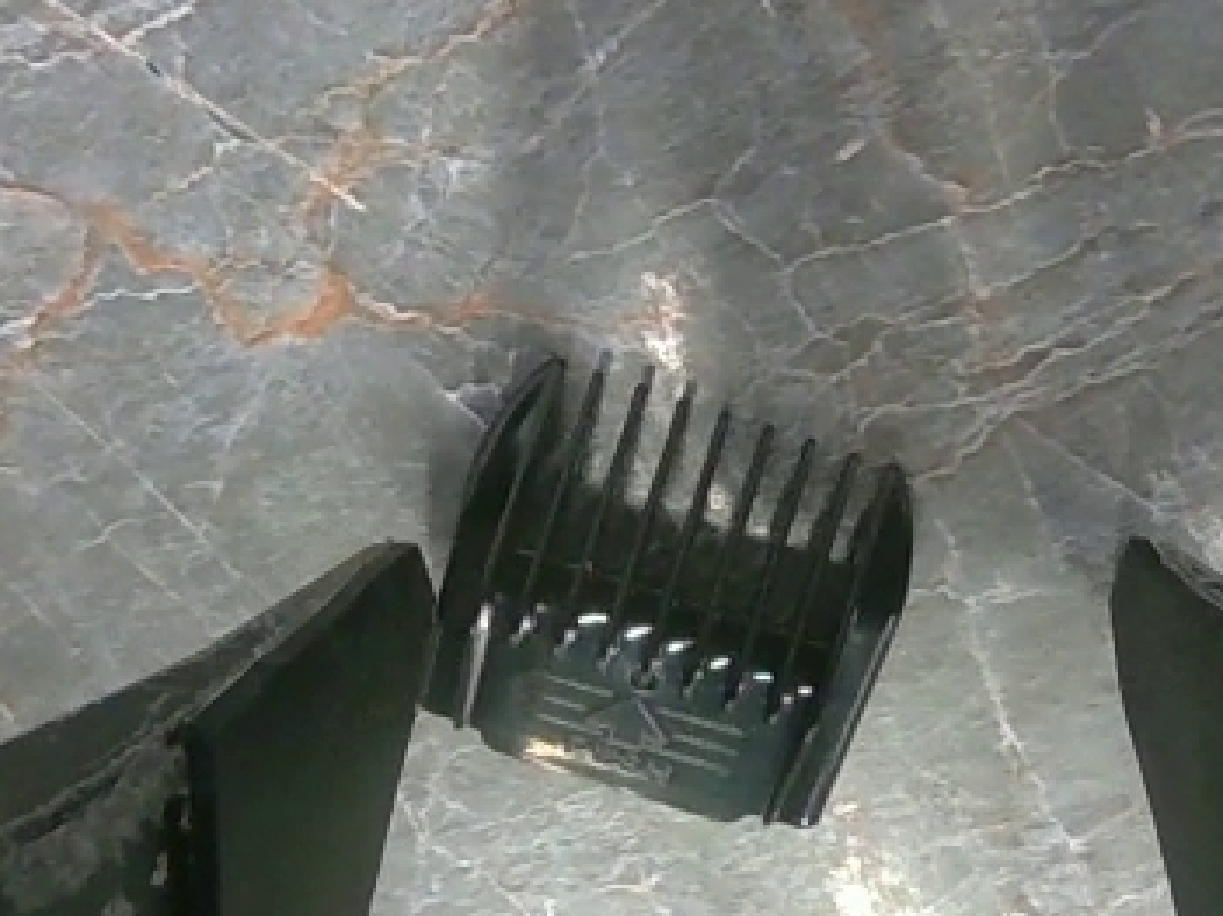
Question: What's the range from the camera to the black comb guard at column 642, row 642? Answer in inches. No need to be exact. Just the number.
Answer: 6

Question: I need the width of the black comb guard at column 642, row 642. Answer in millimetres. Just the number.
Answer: 48

